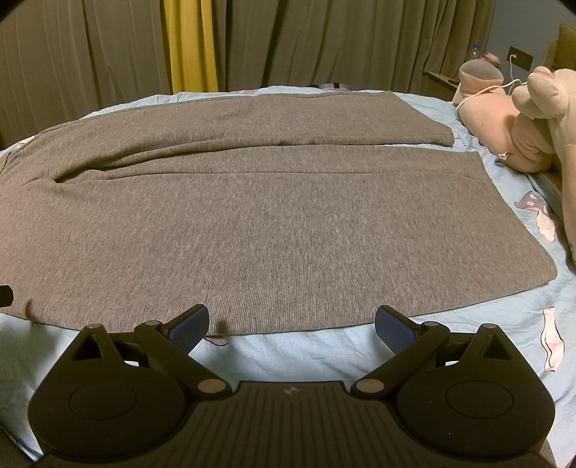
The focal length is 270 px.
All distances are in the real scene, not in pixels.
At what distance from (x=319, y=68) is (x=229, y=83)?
0.391 m

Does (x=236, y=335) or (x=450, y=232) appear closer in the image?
(x=236, y=335)

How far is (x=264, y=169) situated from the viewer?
10.53 inches

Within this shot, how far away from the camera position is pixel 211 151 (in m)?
0.288

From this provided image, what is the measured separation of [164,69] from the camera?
2.744 ft

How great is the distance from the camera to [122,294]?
172 mm

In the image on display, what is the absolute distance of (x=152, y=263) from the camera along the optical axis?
0.625 feet

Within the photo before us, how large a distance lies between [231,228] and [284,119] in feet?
0.751

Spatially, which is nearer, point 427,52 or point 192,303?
point 192,303

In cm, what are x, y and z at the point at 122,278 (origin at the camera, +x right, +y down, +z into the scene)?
(-13.3, 2.1, 18.0)

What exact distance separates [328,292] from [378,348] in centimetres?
5.2

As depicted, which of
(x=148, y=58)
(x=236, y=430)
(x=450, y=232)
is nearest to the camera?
(x=236, y=430)

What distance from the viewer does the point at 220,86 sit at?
0.977 meters

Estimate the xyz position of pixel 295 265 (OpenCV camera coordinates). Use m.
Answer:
(0.002, 0.011, 0.196)

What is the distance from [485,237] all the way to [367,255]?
135 mm

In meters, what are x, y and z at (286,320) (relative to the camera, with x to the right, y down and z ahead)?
(-0.004, 0.044, 0.169)

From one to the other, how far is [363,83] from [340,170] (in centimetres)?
101.5

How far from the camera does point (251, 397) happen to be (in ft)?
0.177

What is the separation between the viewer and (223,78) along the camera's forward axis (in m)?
0.954

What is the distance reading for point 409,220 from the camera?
22.8 centimetres

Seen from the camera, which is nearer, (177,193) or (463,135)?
(177,193)

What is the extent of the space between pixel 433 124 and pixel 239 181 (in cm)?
32.5

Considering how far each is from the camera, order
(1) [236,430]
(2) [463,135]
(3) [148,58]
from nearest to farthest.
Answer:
(1) [236,430] < (2) [463,135] < (3) [148,58]
